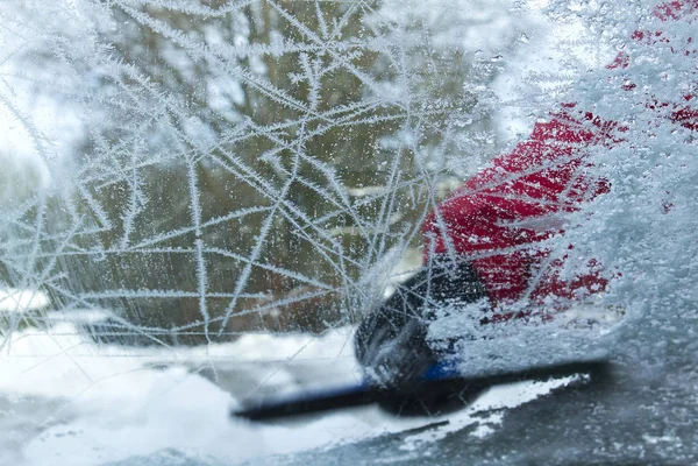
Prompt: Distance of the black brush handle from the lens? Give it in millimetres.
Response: 881 mm.

